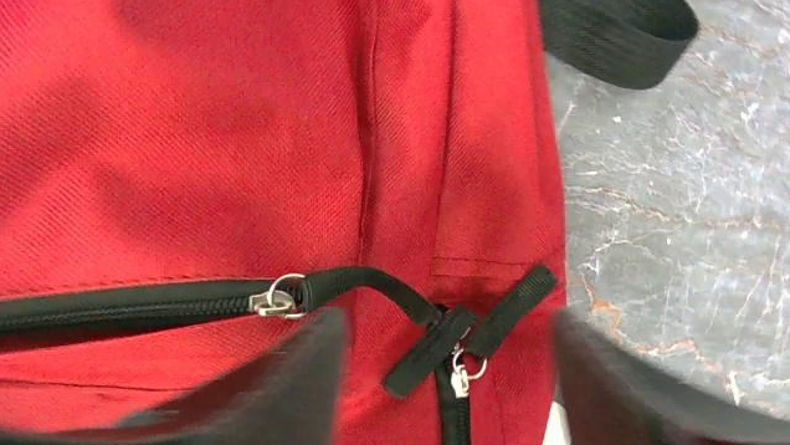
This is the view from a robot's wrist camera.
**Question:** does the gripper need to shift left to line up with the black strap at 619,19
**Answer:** no

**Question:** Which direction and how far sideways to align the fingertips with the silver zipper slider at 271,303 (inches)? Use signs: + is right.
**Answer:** -1.8

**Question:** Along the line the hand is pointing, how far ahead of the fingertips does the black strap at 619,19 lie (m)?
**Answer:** 0.139

